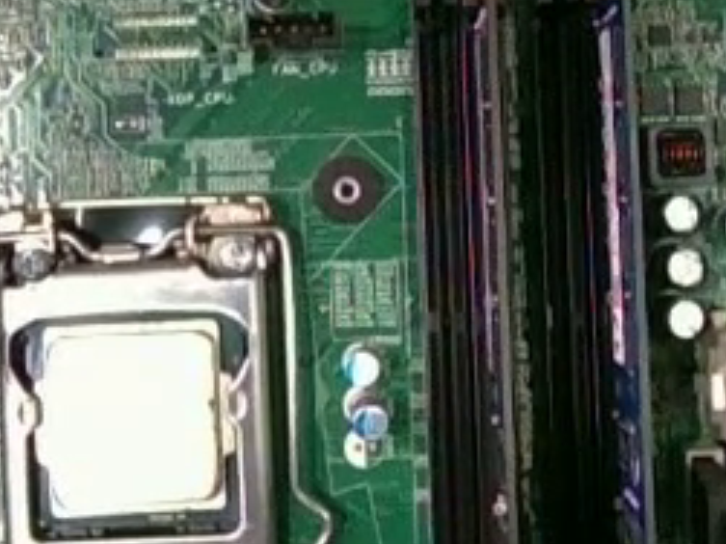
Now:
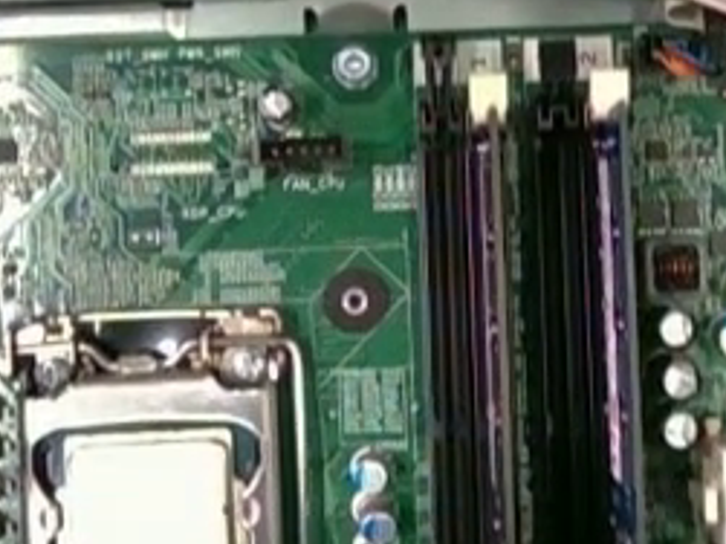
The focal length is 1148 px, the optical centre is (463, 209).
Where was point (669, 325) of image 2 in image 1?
[674, 209]
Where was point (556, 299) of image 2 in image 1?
[556, 184]
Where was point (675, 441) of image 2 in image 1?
[680, 330]
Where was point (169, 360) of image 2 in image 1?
[153, 249]
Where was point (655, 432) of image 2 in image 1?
[660, 323]
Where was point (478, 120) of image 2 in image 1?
out of view
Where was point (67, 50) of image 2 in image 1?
out of view
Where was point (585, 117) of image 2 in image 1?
out of view
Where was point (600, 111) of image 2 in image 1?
out of view
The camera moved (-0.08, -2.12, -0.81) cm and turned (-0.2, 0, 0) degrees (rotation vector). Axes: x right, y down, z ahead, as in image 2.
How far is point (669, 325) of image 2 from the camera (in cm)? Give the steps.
Same point in image 1: (674, 209)
Lens distortion: small
With the camera's turn undone = (674, 209) rotated by (0.2, 0, 0) degrees = (674, 205)
Shift in y = 205 - 325 = -120 px
Pixels from centre = 205 - 209 = -4 px
Depth = (focal length × move down - pixels from centre × move ahead) / shift = (1148 × (-2.12) - (-4) × (-0.81)) / (-120) = (-2433.76 - 3.24) / (-120) = -2437 / (-120) = 20.3 cm
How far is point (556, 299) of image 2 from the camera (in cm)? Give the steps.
Same point in image 1: (556, 184)
Lens distortion: small
With the camera's turn undone = (556, 184) rotated by (0.2, 0, 0) degrees = (556, 180)
Shift in y = 180 - 299 = -119 px
Pixels from centre = 180 - 209 = -29 px
Depth = (focal length × move down - pixels from centre × move ahead) / shift = (1148 × (-2.12) - (-29) × (-0.81)) / (-119) = (-2433.76 - 23.49) / (-119) = -2457.25 / (-119) = 20.6 cm
